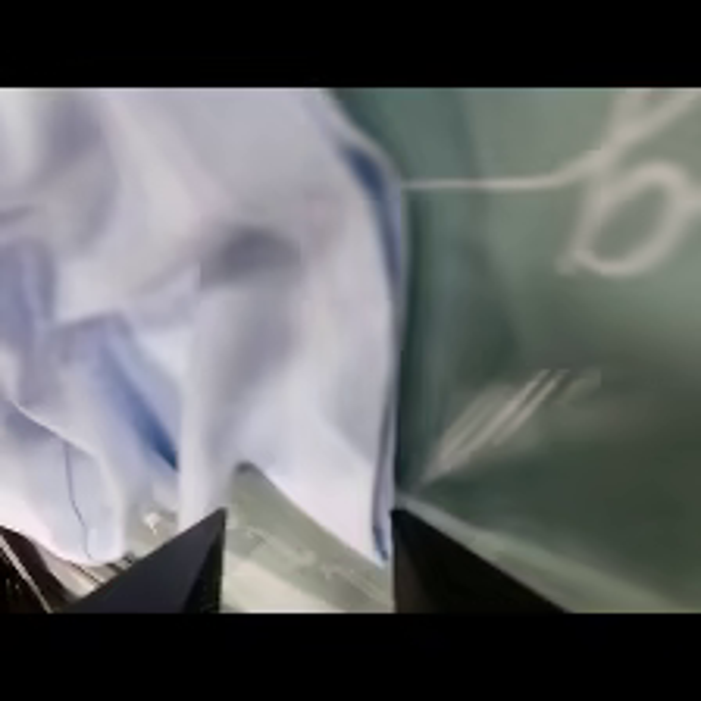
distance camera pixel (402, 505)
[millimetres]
I'd say 169 mm.
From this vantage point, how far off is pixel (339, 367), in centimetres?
Maybe 15.2 cm.
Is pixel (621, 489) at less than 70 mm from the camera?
no
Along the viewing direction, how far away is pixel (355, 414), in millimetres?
I'd say 157 mm.
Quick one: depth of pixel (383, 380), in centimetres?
Roughly 14.6 cm from the viewpoint.
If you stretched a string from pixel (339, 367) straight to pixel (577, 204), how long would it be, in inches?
About 2.5 in.
